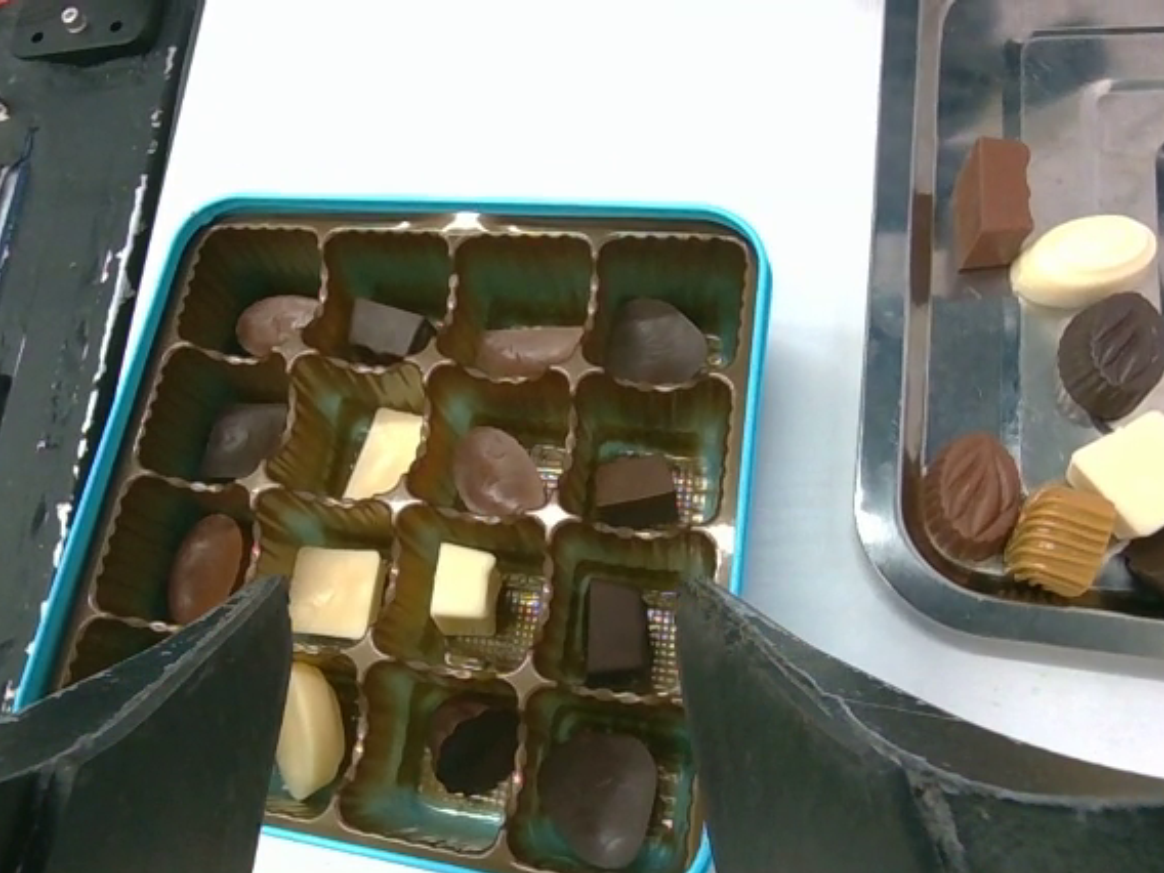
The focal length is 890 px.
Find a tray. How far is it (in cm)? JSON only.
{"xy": [484, 265], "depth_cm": 27.2}
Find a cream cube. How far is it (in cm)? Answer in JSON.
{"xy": [1136, 466], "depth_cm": 23.5}
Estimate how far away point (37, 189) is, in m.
0.378
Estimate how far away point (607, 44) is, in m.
0.342
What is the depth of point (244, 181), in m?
0.358
